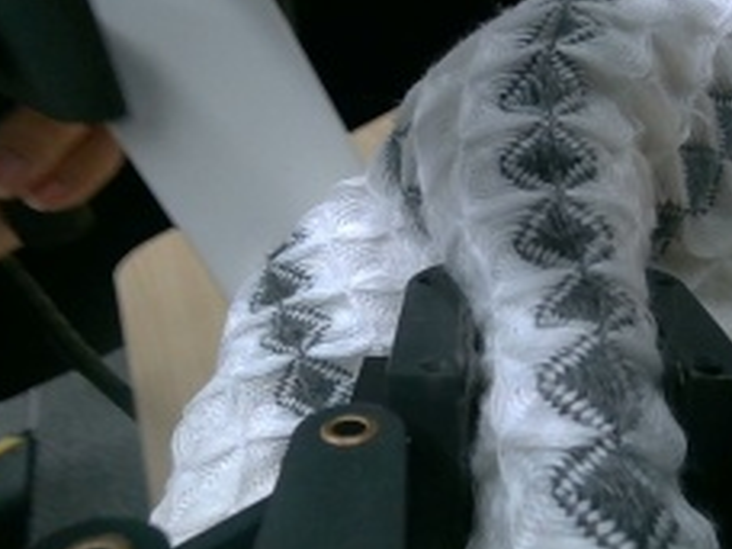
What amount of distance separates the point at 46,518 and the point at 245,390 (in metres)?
1.400

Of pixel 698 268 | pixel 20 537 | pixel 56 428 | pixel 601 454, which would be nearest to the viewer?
pixel 601 454

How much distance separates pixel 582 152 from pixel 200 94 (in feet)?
0.297

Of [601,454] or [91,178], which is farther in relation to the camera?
[91,178]

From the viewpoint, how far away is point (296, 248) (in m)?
0.099

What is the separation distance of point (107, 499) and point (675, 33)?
4.484ft

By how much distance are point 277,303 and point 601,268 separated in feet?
0.152

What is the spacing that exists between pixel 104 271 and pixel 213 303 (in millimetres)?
936

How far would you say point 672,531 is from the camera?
0.188 ft

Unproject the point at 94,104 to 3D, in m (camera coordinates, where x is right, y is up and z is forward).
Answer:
(-0.044, 0.028, 0.124)

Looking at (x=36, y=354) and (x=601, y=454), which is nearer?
(x=601, y=454)

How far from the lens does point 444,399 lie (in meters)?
0.070

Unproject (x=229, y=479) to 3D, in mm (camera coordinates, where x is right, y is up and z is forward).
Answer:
(-16, -25, 88)

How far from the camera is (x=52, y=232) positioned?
0.235 metres

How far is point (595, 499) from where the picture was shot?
0.058 meters

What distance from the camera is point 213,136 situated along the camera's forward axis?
0.142m

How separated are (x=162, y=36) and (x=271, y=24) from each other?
1.9 cm

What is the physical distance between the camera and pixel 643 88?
0.070 metres

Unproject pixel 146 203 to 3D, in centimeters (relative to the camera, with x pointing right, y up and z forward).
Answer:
(-35.7, 11.8, 122.7)

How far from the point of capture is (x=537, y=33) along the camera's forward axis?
73 millimetres

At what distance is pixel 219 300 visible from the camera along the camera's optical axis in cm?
39.5

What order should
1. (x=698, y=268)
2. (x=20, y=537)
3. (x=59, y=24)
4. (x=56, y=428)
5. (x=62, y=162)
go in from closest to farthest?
(x=698, y=268) → (x=59, y=24) → (x=62, y=162) → (x=20, y=537) → (x=56, y=428)
